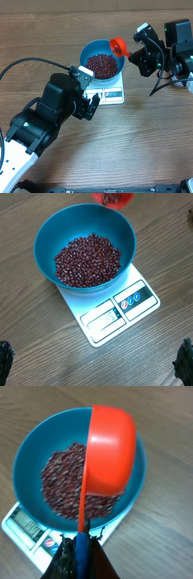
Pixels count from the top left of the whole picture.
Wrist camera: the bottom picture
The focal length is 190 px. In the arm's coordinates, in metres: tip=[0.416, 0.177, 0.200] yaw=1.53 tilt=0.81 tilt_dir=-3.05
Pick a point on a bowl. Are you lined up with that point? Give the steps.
Bowl: pixel (22, 472)
Spot straight below the gripper: (104, 552)
Gap right in the picture ≈ -0.106 m
Gap up in the picture ≈ 0.101 m
Picture right, in the arm's axes = (cos(yaw), sin(yaw)) = (cos(1.53), sin(1.53)) = (0.041, 0.999)
Picture up, in the arm's axes = (-sin(yaw), cos(yaw)) = (-0.999, 0.041)
Move = gap right * picture right + gap up * picture up = -0.106 * (0.041, 0.999) + 0.101 * (-0.999, 0.041) = (-0.105, -0.102) m
Target = tip + move = (0.416, 0.177) + (-0.105, -0.102) = (0.311, 0.075) m
Distance to move = sqrt((-0.105)^2 + (-0.102)^2) = 0.146 m
Lined up (within 0.02 m)? 0.146 >= 0.02, so no
